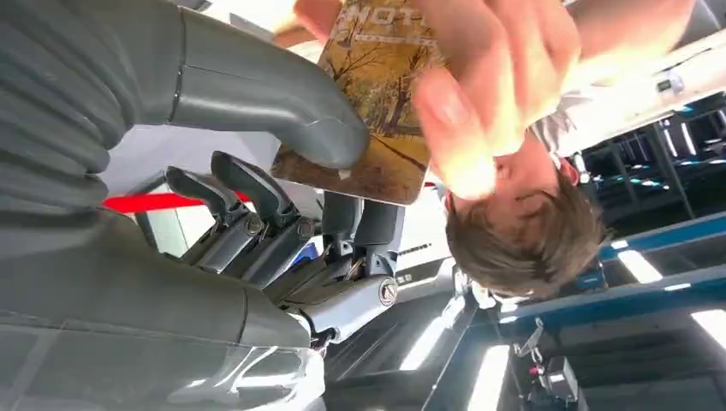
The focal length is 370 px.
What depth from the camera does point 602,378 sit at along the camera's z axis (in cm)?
274.7

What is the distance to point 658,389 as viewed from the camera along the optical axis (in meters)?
2.53

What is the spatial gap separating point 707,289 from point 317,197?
3.38 metres

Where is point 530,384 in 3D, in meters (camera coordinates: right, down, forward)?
(0.877, 0.925, 1.931)

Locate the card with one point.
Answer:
(377, 111)

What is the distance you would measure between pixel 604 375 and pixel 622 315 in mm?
640

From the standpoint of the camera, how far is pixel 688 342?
8.877ft

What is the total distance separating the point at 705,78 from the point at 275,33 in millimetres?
2570

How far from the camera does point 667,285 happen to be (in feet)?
9.72

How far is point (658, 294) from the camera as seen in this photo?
2.98m

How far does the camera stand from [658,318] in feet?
9.71

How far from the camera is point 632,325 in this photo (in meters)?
3.02

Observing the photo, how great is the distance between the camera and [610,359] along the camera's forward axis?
2.85 meters

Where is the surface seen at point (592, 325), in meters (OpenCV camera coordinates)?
(1.987, 1.020, 3.181)
